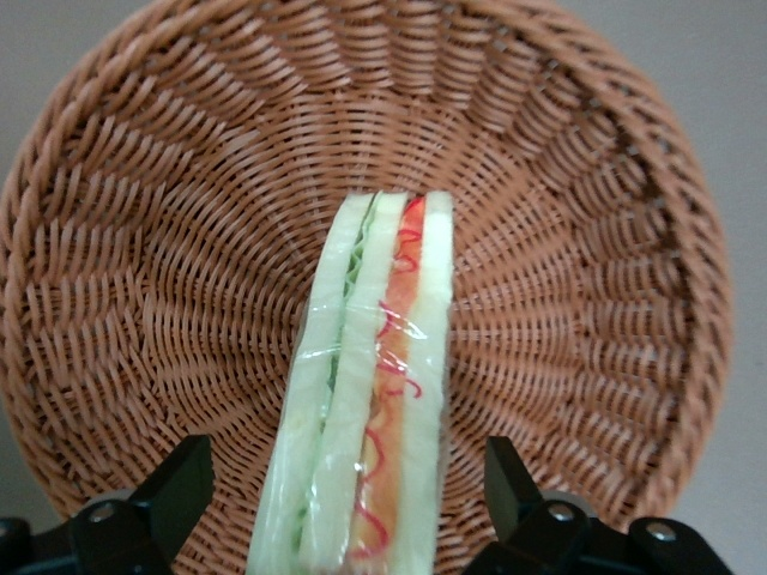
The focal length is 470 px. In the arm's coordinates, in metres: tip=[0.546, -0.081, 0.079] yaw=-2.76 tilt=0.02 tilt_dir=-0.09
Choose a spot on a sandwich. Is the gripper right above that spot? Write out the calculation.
Sandwich: pixel (378, 359)
Spot straight below the gripper: (352, 442)
Offset right in the picture ≈ 0.010 m
Offset up in the picture ≈ 0.033 m
Picture right, in the arm's axes = (cos(yaw), sin(yaw)) = (cos(-2.76), sin(-2.76)) = (-0.928, -0.372)
Picture up, in the arm's axes = (-sin(yaw), cos(yaw)) = (0.372, -0.928)
Move = offset right × picture right + offset up × picture up = 0.010 × (-0.928, -0.372) + 0.033 × (0.372, -0.928) = (0.003, -0.034) m
Goal = tip + move = (0.546, -0.081) + (0.003, -0.034) = (0.549, -0.115) m
Distance to move = √(0.003² + (-0.034)²) = 0.034 m
Lined up (within 0.02 m)? 0.034 ≥ 0.02, so no
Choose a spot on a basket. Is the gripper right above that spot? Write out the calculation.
Basket: pixel (169, 240)
Spot straight below the gripper: (352, 442)
Offset right in the picture ≈ -0.092 m
Offset up in the picture ≈ 0.069 m
Picture right, in the arm's axes = (cos(yaw), sin(yaw)) = (cos(-2.76), sin(-2.76)) = (-0.928, -0.372)
Picture up, in the arm's axes = (-sin(yaw), cos(yaw)) = (0.372, -0.928)
Move = offset right × picture right + offset up × picture up = -0.092 × (-0.928, -0.372) + 0.069 × (0.372, -0.928) = (0.111, -0.030) m
Goal = tip + move = (0.546, -0.081) + (0.111, -0.030) = (0.657, -0.111) m
Distance to move = √(0.111² + (-0.030)²) = 0.115 m
Lined up (within 0.02 m)? 0.115 ≥ 0.02, so no
